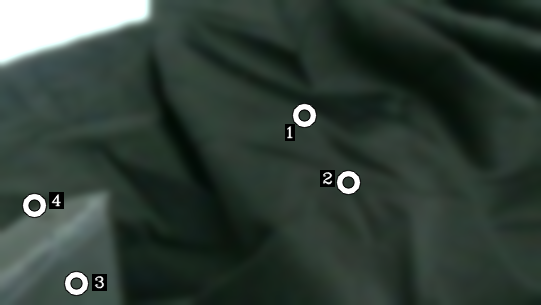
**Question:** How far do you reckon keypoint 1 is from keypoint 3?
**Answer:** Looks like 7.9cm.

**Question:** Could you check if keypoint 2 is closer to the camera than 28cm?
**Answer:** yes

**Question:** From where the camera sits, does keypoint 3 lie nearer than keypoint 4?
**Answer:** yes

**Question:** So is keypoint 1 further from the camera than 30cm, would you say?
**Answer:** no

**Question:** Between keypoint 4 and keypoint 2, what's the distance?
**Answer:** They're about 7.4cm apart.

